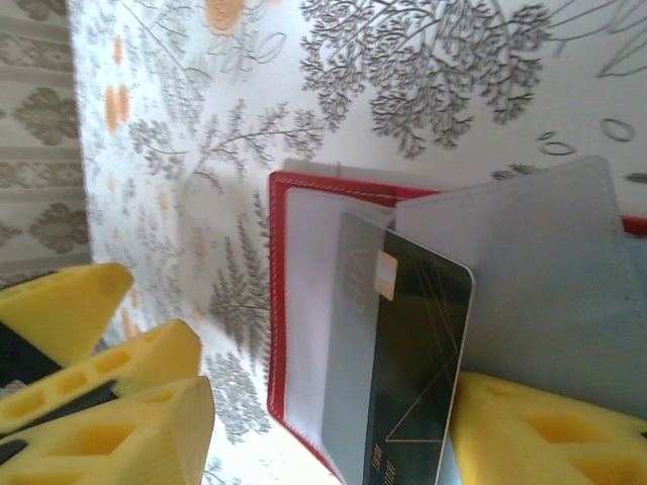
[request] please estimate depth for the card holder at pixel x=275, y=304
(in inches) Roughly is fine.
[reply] approximately 6 in
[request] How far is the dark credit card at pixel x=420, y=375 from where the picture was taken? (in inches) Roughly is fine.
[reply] approximately 4 in
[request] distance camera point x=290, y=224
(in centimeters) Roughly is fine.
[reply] approximately 15 cm
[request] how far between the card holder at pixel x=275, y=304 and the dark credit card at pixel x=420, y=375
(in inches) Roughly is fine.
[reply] approximately 3 in
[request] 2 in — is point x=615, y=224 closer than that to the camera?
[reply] no
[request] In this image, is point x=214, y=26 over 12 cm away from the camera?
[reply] yes
